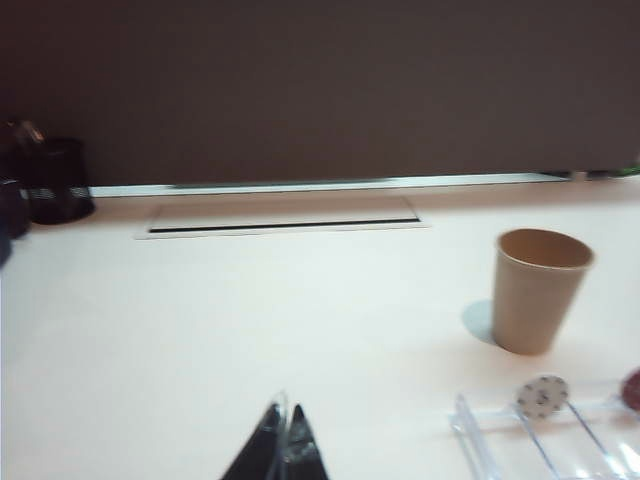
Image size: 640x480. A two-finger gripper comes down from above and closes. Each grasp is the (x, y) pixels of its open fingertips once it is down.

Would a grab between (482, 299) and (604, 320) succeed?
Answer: No

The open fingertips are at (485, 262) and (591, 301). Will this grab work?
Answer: Yes

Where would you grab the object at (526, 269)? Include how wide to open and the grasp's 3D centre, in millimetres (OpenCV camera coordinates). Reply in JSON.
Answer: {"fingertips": [[481, 262], [597, 290]], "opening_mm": 90, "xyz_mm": [174, 29, 382]}

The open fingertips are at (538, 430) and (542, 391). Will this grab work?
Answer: Yes

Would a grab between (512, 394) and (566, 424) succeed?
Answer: Yes

